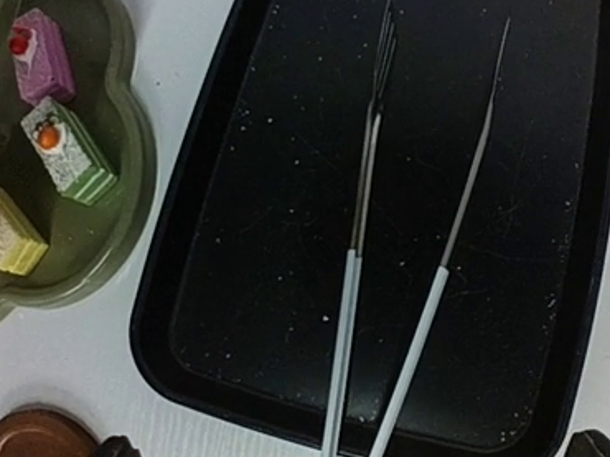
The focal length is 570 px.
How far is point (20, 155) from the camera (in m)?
0.35
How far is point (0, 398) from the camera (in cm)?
31.1
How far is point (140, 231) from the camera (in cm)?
32.8
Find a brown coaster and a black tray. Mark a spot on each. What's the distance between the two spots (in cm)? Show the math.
Brown coaster: at (33, 446), depth ~ 29.3 cm
Black tray: at (239, 294), depth ~ 31.4 cm
Gap in the image plane ~ 17.3 cm
Depth gap = 31.4 - 29.3 = 2.1 cm
Straight-line distance = sqrt(gap in the image plane**2 + depth gap**2) = sqrt(17.3**2 + 2.1**2) = 17.4 cm
